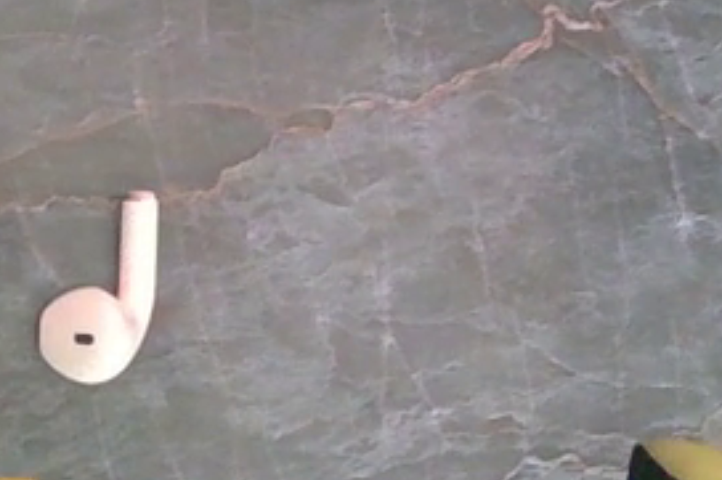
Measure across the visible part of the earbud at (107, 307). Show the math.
True span ≈ 2.7 cm
Edge pixels: (59, 373), (156, 243)
Span in pixels = √((156 − 59)² + (373 − 243)²) = 162 px
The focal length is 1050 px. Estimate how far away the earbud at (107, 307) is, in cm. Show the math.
Distance from the camera = focal length × true span / span in pixels = 1050 × 2.7 / 162 = 17.5 cm
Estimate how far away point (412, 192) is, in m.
0.205
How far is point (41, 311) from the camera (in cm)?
17.8
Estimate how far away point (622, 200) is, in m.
0.221
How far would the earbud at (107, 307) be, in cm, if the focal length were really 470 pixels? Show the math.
Distance from the camera = focal length × true span / span in pixels = 470 × 2.7 / 162 = 7.8 cm
